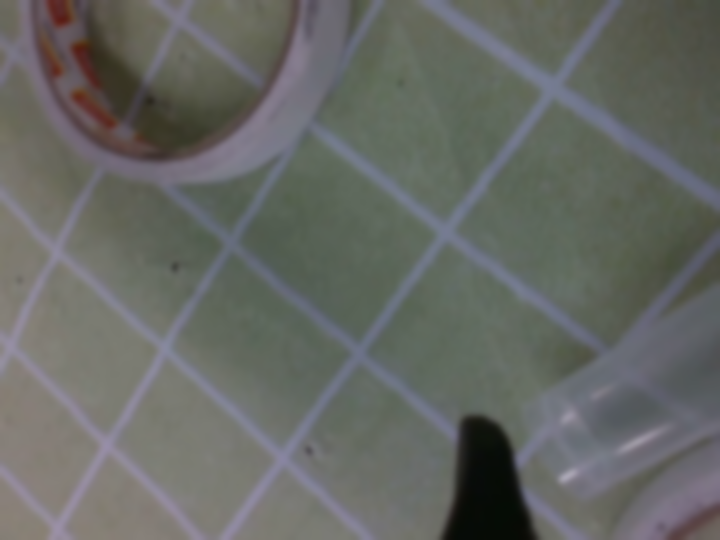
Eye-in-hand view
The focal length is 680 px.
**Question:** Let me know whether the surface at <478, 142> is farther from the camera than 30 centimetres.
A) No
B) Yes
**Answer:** A

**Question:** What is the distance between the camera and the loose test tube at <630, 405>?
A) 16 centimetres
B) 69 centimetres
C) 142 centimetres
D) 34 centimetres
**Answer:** A

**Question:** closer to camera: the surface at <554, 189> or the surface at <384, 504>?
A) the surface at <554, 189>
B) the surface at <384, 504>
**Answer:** A

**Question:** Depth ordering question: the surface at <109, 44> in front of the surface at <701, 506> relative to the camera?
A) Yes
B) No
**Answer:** B

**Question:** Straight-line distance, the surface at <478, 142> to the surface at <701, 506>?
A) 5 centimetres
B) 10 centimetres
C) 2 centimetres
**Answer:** B

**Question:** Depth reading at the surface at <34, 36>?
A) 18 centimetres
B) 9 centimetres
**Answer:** A

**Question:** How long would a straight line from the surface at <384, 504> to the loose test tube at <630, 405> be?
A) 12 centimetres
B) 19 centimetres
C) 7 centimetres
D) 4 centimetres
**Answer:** C

